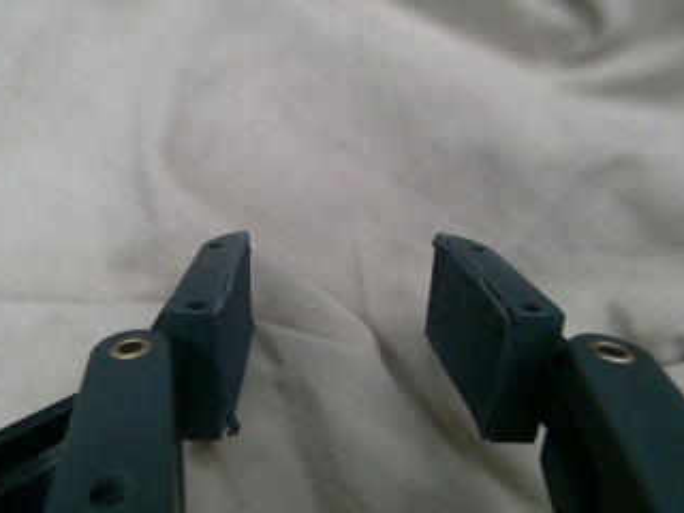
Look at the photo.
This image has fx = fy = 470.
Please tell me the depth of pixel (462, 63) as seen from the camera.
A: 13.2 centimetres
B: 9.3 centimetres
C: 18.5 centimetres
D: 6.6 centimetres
C
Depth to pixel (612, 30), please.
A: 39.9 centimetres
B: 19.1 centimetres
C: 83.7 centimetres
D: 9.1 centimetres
B
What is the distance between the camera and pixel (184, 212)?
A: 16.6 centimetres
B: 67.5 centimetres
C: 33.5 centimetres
A
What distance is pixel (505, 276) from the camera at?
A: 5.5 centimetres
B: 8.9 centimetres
B
